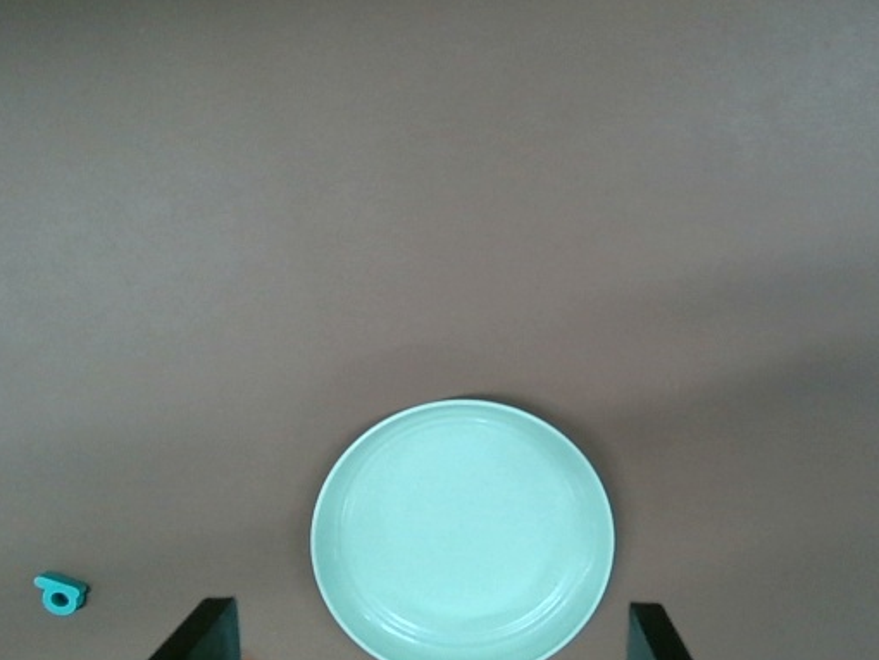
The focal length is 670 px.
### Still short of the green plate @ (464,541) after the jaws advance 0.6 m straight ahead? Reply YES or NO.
NO

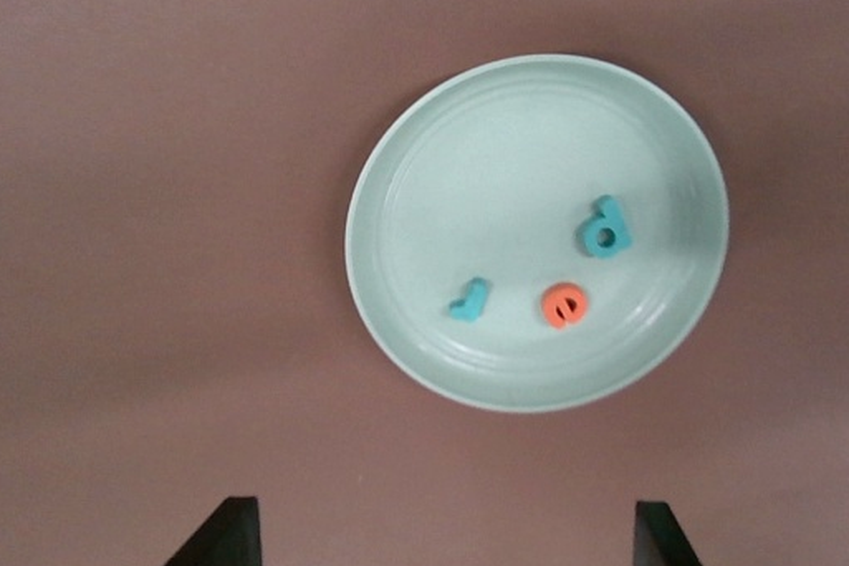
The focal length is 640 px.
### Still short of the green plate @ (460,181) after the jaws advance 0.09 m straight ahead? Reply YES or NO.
YES

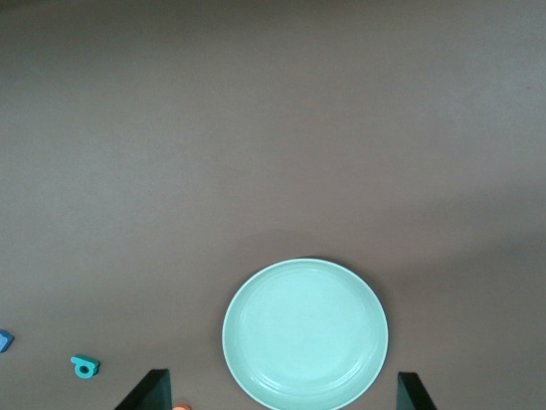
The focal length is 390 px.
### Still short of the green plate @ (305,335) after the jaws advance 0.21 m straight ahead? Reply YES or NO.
YES

